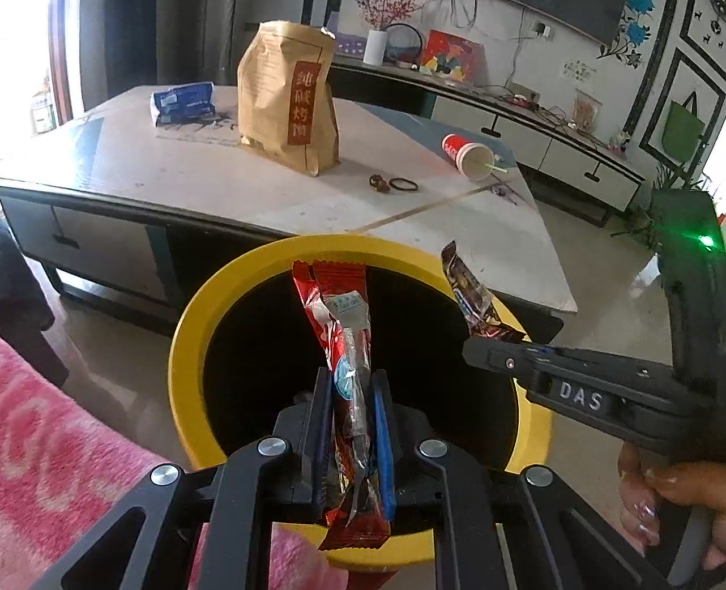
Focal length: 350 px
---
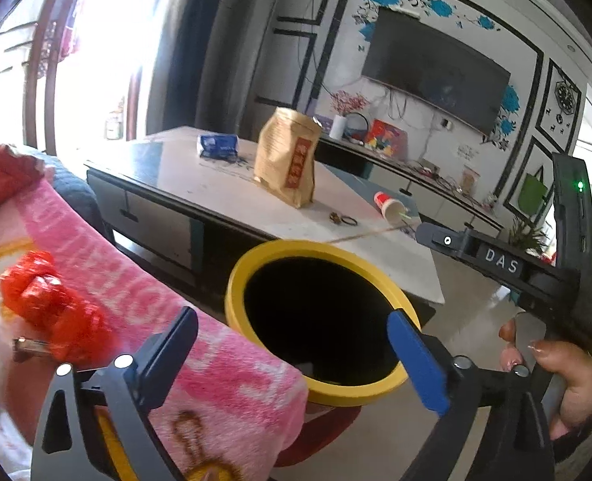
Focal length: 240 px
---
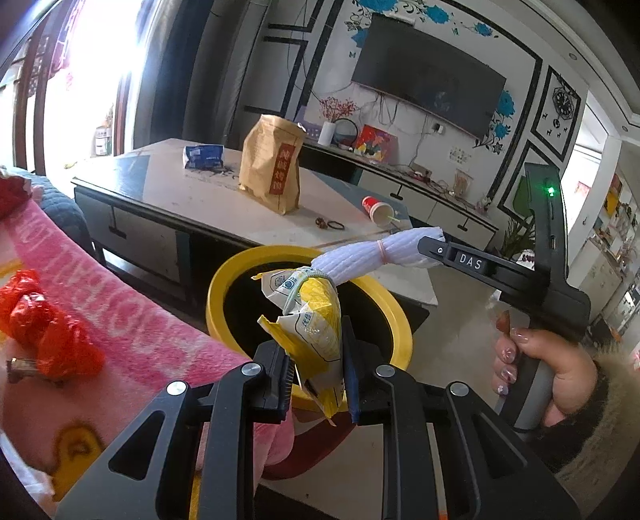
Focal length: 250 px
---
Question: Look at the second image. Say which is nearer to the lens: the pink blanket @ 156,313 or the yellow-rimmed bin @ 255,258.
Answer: The pink blanket.

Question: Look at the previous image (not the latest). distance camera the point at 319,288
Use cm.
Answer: About 42.4 centimetres.

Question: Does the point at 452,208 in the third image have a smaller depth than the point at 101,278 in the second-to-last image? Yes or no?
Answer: No.

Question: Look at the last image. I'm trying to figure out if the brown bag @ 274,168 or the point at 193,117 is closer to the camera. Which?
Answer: The brown bag @ 274,168.

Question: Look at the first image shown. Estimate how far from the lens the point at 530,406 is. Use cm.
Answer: About 22.6 centimetres.

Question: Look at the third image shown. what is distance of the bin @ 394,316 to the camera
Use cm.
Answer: About 34.3 centimetres.

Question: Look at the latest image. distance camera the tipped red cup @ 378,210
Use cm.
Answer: About 76.7 centimetres.

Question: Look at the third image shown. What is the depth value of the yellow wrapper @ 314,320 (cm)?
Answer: About 8.6 centimetres.

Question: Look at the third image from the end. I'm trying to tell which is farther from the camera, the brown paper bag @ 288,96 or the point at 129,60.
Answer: The point at 129,60.

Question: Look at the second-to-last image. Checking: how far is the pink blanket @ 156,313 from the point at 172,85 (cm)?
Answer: About 178.7 centimetres.

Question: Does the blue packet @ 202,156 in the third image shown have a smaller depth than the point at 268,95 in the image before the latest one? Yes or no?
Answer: Yes.

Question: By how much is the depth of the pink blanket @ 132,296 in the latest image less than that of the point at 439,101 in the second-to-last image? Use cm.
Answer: 133.4 centimetres.

